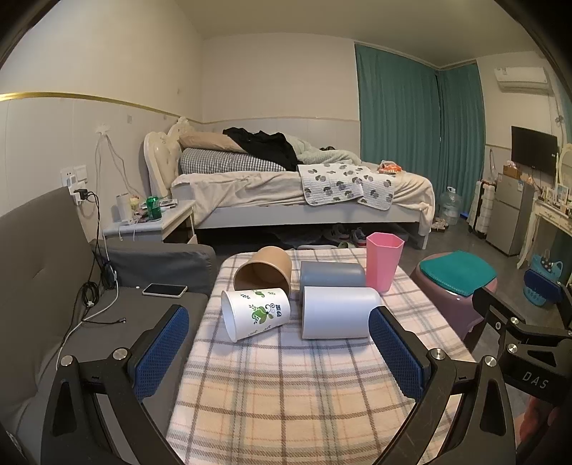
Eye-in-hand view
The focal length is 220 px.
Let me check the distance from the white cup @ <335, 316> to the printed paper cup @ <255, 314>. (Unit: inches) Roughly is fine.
Approx. 4 in
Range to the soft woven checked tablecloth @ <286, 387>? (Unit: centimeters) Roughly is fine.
Approx. 21 cm
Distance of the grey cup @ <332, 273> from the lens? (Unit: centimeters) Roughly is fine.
Approx. 32 cm
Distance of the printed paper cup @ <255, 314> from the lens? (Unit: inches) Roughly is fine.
Approx. 10 in
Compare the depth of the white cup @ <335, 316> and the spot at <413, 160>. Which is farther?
The spot at <413, 160>
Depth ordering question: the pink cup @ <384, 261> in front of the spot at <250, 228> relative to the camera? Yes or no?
Yes
